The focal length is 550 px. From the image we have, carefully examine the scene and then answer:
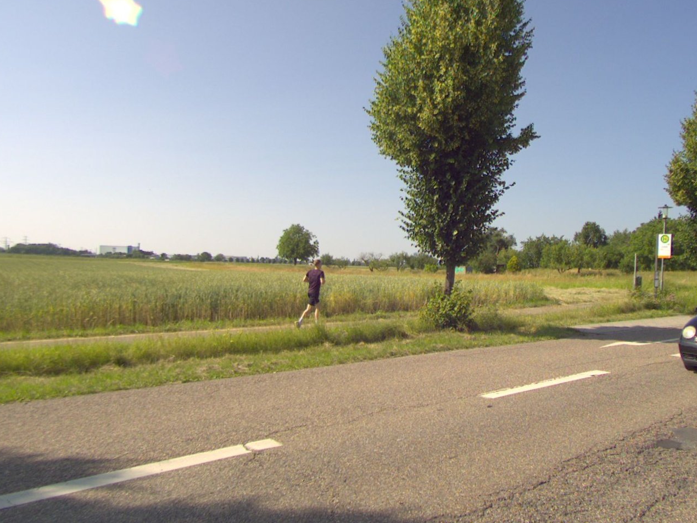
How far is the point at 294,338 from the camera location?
1184cm

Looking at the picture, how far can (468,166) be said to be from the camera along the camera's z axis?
14003mm

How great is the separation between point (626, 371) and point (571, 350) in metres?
2.43

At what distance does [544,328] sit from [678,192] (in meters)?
16.3

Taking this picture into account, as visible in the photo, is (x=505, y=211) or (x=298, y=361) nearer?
(x=298, y=361)

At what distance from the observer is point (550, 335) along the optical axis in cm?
1374

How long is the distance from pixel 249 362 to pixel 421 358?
3037 mm

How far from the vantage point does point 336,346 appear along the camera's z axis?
11753 mm

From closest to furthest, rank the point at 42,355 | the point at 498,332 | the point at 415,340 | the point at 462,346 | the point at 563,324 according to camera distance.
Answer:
the point at 42,355, the point at 462,346, the point at 415,340, the point at 498,332, the point at 563,324

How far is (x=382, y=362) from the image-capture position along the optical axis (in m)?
9.39

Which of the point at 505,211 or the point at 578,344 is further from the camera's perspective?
the point at 505,211

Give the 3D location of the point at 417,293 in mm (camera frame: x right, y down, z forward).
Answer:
(2754, 1237, 21539)

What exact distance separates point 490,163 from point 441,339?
4.96 metres

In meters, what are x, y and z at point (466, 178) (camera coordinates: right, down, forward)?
(2.92, -1.96, 13.37)

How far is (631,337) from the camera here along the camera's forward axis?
44.6 feet

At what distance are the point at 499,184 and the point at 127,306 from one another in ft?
34.6

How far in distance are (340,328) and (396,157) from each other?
456cm

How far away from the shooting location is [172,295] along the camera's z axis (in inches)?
628

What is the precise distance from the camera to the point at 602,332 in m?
15.0

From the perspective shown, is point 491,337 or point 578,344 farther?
point 491,337

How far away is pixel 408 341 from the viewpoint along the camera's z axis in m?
12.6

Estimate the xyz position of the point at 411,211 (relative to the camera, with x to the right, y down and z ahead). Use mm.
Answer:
(1715, -1312, 14830)

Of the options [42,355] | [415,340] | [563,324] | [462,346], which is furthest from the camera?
[563,324]
